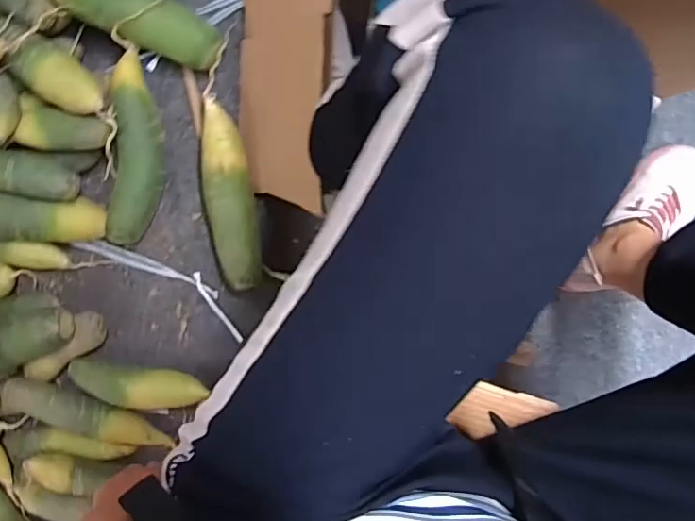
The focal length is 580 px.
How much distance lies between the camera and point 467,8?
8.29 inches

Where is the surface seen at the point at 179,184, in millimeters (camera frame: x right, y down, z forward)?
(-199, -90, 665)

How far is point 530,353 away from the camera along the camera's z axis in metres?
0.648

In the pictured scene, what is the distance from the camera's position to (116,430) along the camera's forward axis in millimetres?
661

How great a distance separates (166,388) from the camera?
2.126 ft

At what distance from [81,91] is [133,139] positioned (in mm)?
81

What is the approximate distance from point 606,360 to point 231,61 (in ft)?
1.890

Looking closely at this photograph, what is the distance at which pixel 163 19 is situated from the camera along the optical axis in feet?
1.897

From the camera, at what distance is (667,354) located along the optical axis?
0.658 metres

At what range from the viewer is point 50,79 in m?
0.545

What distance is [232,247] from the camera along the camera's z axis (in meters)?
0.628

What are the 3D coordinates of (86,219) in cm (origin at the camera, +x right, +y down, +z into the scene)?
(-30.2, -4.7, 62.5)

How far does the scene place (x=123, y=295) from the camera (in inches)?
26.67

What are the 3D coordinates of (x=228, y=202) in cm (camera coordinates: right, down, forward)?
(-12.6, -6.2, 60.8)
